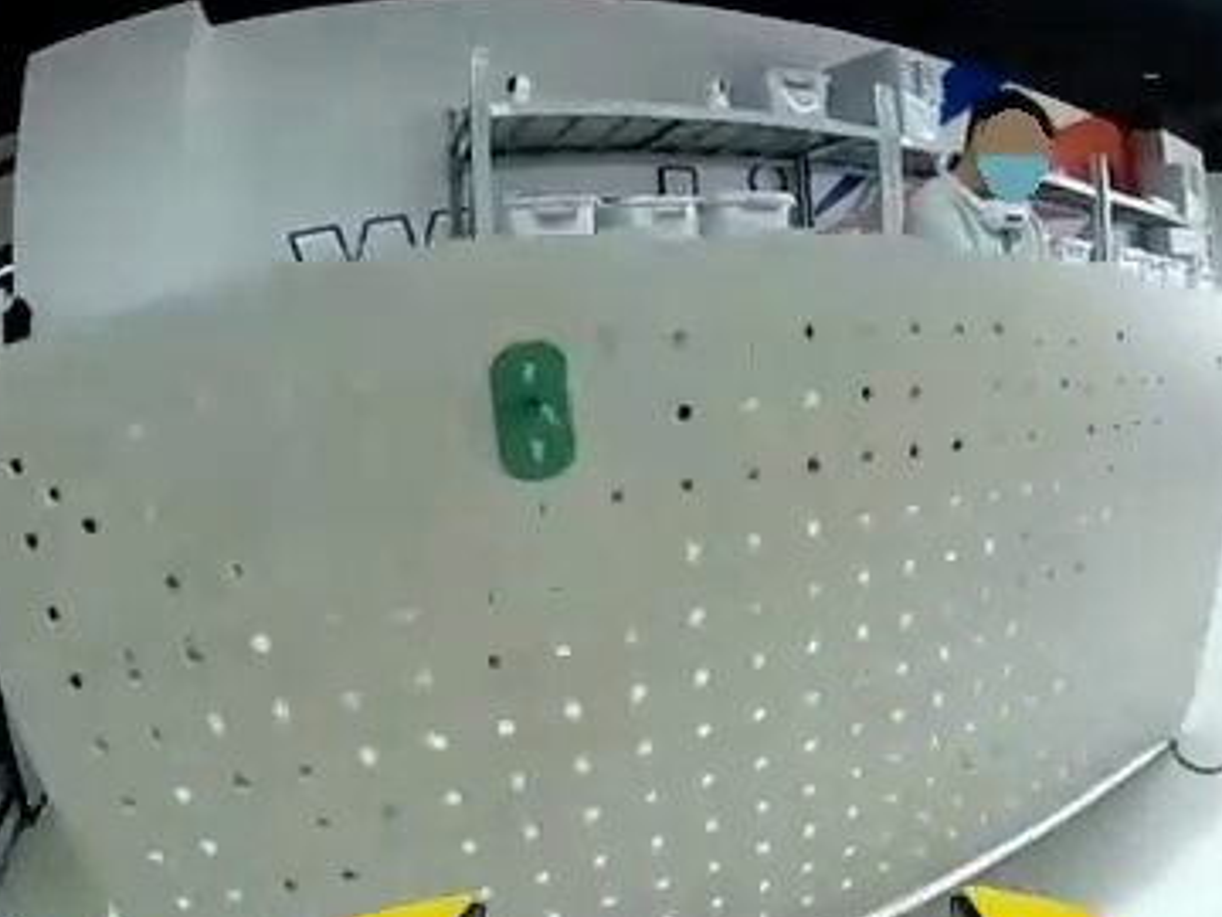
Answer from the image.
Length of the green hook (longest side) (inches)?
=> It comes to about 1.8 inches.
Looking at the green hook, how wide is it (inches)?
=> I'd estimate 1.1 inches.
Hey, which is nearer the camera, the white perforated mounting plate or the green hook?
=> The green hook, it seems.
